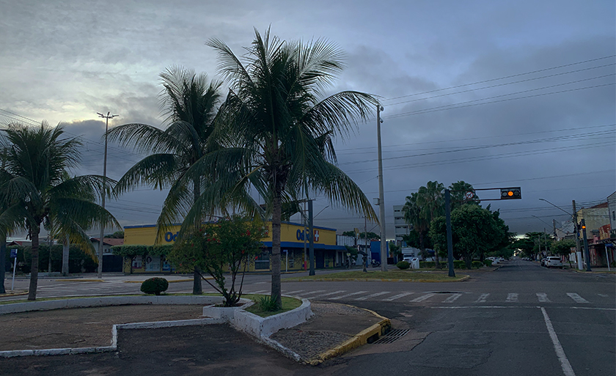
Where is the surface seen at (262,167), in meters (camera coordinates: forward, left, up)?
(11.82, 1.22, 0.55)

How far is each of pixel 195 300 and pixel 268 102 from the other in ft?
25.6

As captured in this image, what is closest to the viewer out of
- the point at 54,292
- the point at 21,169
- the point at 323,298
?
the point at 21,169

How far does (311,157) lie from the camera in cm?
1099

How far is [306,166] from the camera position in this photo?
11.1 m

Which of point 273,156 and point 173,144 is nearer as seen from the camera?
point 273,156

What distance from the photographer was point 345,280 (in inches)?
1203

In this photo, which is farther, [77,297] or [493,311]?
[77,297]

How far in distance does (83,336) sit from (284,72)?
298 inches

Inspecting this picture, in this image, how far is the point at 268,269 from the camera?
183 ft

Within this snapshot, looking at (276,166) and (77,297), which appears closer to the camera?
(276,166)

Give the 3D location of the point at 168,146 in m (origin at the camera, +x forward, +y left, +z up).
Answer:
(15.47, 4.93, 1.48)

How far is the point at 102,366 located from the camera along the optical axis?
707cm

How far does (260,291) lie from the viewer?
22.4 meters

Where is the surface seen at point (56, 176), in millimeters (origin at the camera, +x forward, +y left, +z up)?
(15266, 8749, 409)

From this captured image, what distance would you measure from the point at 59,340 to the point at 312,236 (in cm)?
2823

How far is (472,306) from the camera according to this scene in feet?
48.2

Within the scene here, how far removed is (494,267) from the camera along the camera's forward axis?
238 ft

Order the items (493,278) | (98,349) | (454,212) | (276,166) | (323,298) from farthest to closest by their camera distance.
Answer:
(454,212), (493,278), (323,298), (276,166), (98,349)

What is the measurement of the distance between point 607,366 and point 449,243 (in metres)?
24.7

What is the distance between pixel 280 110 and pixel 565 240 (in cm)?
7846

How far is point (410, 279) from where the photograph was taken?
2850 centimetres

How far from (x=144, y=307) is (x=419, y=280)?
1838 centimetres
